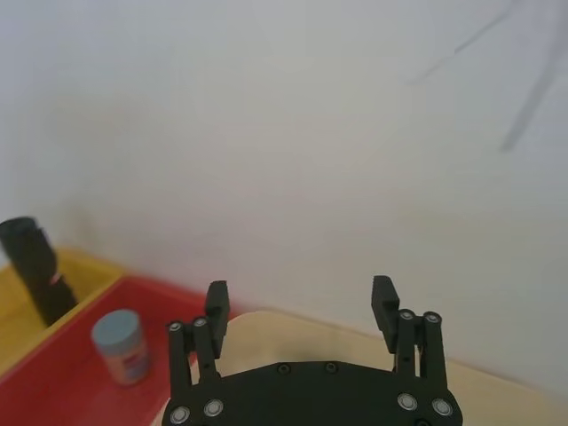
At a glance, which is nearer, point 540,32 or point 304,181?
point 540,32

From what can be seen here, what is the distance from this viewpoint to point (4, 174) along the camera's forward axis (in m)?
0.541

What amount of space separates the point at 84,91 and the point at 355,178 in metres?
0.325

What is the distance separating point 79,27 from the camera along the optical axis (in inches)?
14.31

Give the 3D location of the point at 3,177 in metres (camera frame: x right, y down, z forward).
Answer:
(-0.442, -0.054, 0.547)

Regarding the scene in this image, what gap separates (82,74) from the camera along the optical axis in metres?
0.390

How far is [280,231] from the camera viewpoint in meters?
0.386

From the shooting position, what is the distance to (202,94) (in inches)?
13.51

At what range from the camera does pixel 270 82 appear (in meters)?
0.311

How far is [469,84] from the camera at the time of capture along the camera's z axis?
25.6 centimetres

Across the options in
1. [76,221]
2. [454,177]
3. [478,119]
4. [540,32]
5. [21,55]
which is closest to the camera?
[540,32]

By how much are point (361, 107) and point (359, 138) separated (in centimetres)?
2.7

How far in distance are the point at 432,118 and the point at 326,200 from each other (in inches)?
4.77

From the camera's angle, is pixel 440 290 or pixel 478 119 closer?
pixel 478 119

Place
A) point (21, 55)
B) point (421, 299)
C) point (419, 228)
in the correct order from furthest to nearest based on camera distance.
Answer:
point (21, 55), point (421, 299), point (419, 228)

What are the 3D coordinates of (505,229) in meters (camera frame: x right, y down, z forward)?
(0.187, 0.015, 0.294)

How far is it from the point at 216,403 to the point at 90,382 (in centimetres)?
42.4

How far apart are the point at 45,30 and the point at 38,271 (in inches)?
11.48

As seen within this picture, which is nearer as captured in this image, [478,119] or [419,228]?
[478,119]

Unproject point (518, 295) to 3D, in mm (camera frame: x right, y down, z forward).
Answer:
(214, 76, 316)

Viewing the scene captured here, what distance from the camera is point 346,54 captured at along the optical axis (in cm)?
27.7

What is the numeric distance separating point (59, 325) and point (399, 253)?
0.405 m

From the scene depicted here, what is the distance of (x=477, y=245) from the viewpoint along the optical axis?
31.0cm
